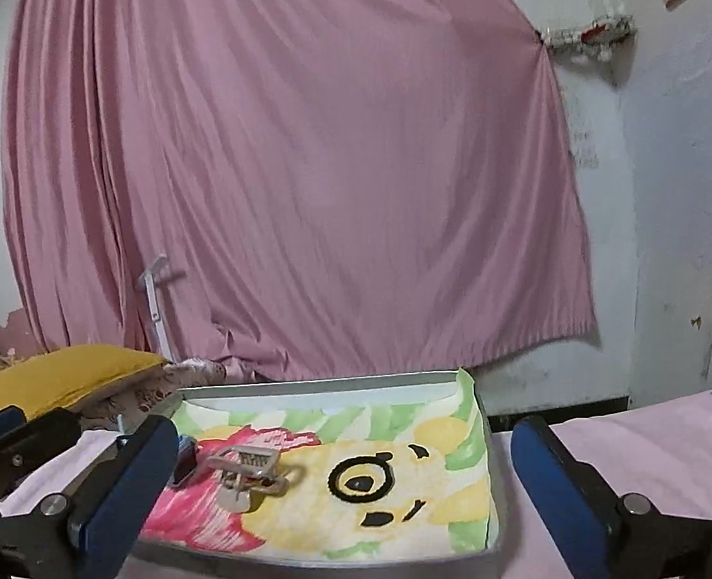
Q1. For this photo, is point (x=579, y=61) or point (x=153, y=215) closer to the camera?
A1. point (x=579, y=61)

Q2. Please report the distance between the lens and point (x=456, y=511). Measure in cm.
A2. 24.4

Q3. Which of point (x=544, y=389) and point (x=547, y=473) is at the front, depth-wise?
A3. point (x=547, y=473)

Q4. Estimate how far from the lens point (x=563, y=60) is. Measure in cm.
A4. 102.0

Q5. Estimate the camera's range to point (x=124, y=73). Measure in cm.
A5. 122.1

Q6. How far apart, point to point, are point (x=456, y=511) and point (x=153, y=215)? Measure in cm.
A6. 145.6

